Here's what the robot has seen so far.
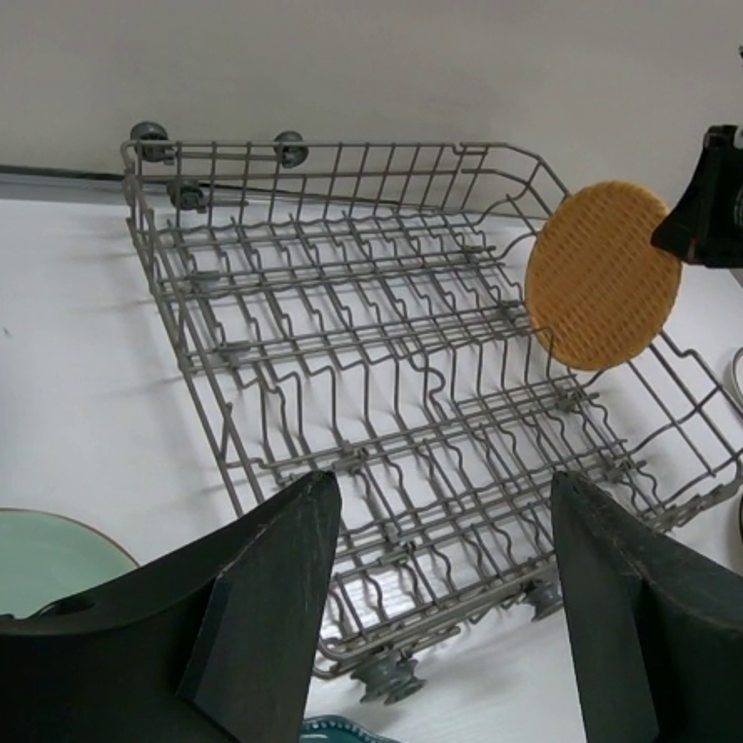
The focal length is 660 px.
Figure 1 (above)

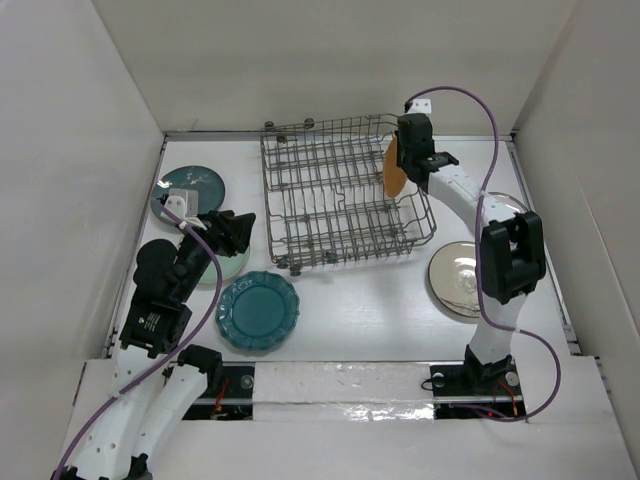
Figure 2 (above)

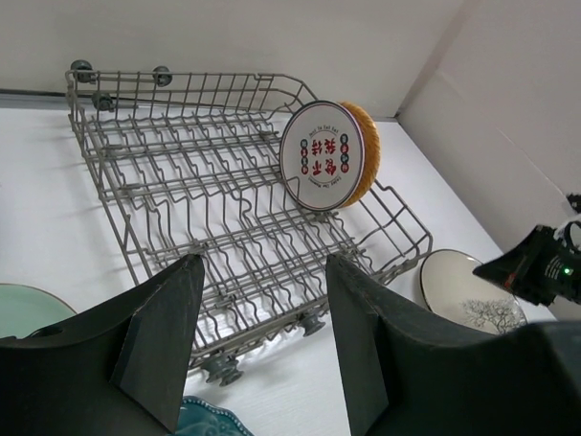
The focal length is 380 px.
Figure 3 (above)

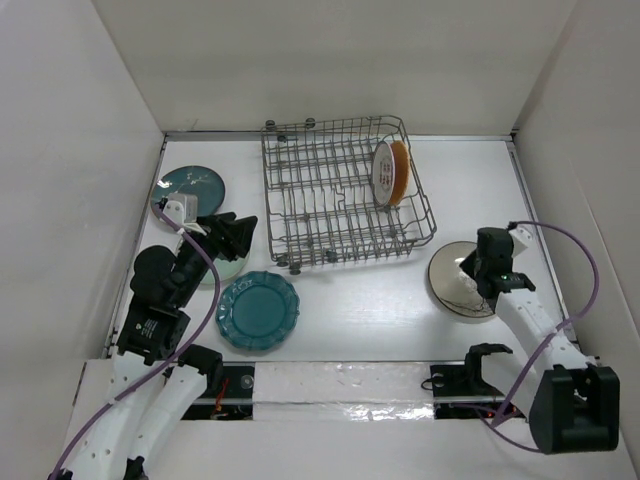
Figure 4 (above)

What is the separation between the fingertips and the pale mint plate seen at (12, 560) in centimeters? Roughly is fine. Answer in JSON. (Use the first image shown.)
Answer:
{"estimate_cm": 36}
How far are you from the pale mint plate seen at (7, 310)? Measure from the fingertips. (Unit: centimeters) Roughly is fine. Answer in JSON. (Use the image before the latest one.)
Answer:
{"estimate_cm": 37}
